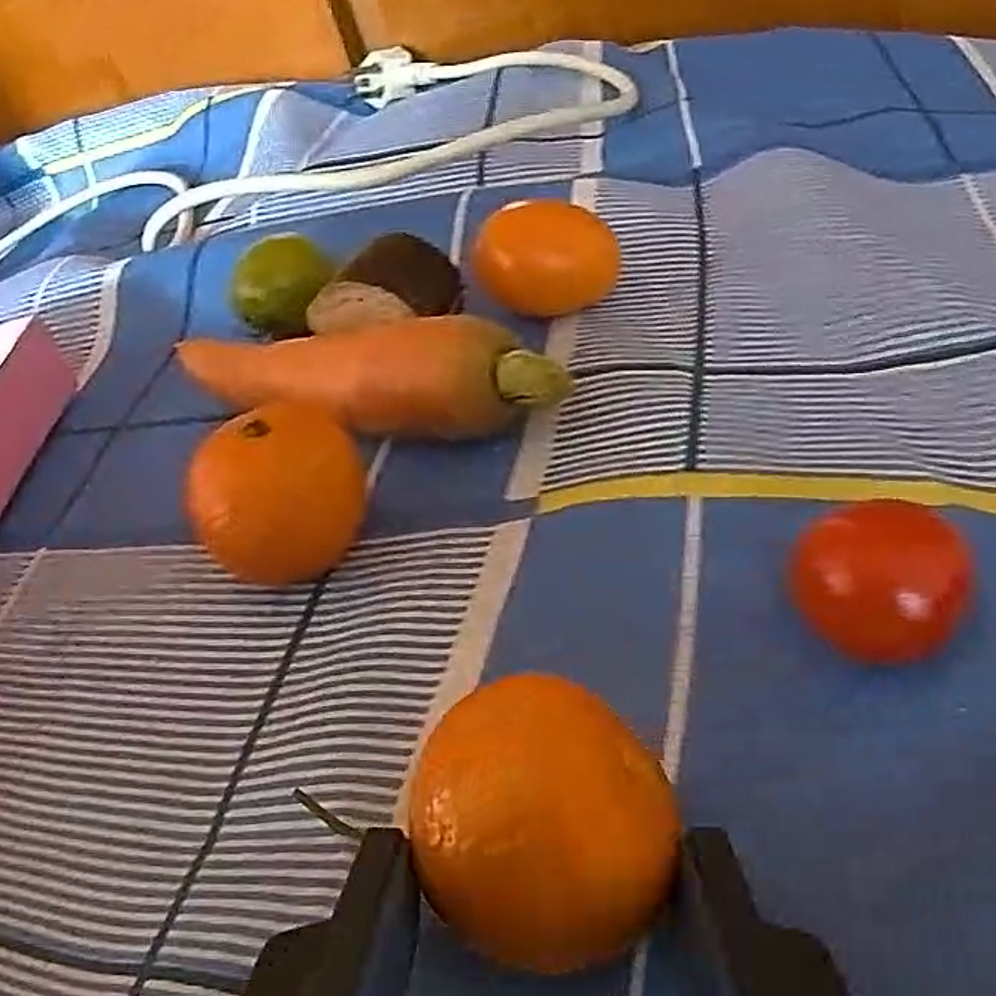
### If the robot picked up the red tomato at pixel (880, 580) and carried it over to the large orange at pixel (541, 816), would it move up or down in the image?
down

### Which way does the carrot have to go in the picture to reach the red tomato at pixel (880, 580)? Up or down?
down

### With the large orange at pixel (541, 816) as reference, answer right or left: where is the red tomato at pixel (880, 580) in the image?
right

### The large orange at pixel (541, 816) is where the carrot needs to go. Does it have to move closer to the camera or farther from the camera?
closer

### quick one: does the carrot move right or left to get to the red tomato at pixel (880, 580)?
right

